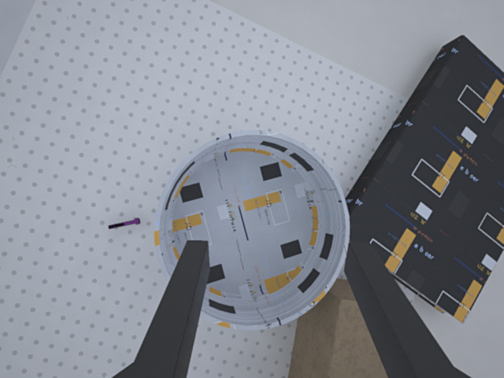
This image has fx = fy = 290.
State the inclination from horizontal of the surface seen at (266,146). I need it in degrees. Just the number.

85

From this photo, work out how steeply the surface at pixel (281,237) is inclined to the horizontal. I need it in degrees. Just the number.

0

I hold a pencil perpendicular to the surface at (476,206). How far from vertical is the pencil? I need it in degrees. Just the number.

0

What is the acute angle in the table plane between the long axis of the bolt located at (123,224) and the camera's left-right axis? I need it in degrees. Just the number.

12

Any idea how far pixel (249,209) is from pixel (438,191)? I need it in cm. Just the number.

15.1

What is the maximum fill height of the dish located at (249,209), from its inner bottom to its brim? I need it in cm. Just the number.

4.3

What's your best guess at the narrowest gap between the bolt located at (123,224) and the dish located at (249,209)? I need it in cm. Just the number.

2.0

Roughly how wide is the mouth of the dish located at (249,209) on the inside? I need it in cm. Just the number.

11.1

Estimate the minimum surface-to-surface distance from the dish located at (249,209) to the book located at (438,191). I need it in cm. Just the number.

1.0

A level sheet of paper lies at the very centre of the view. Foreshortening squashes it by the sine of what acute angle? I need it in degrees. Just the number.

79

